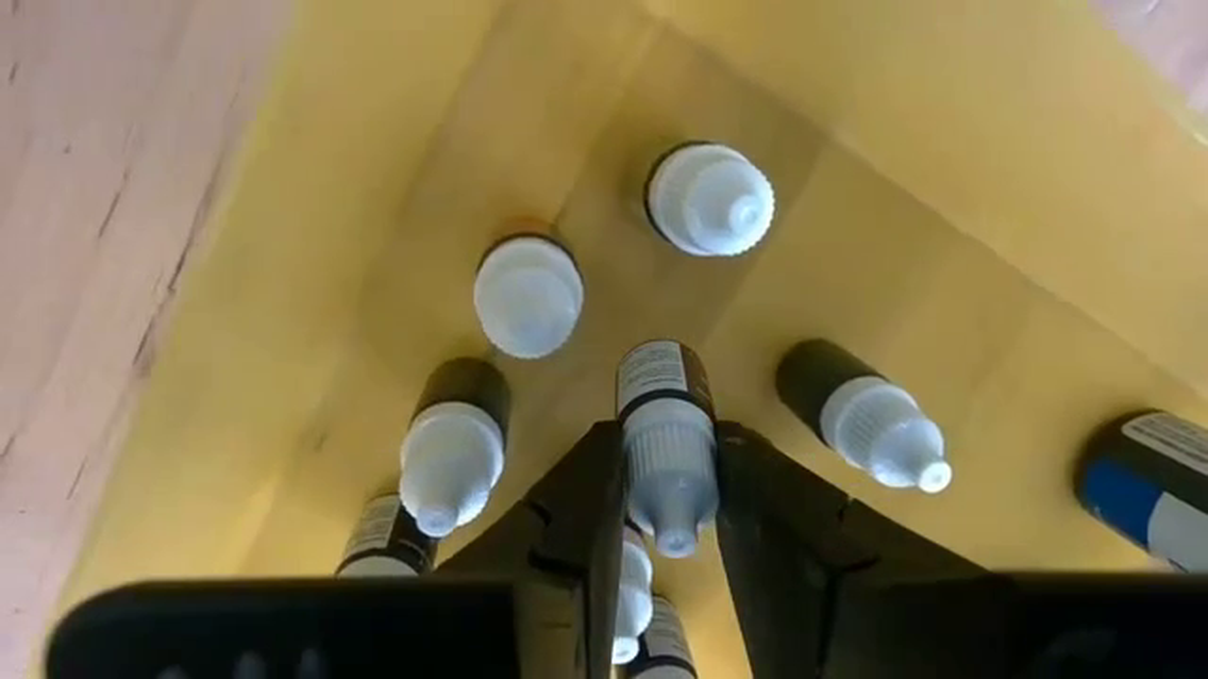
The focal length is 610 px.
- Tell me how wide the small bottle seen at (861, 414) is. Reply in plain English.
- About 16 mm.
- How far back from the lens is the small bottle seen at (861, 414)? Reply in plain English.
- That's 111 mm.
